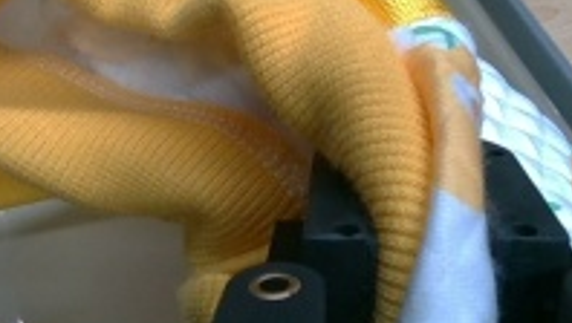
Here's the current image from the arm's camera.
Q: Camera-wise, the point at (313, 258) or the point at (244, 134), which is closer? Tell me briefly.
A: Closer: the point at (313, 258)
Q: Depth estimate for the point at (140, 82), please. Tell me briefly.
A: I'd say 11.4 centimeters.
Q: Tell me whether the point at (391, 122) is closer to the camera than the point at (10, 125).
A: yes
Q: I want to know how far the point at (313, 258) is from the point at (391, 122). Tell me briefly.
A: Just about 2.1 centimeters.
Q: How far back from the lens is the point at (76, 125)? Tell me briefly.
A: About 10.9 centimeters from the camera.
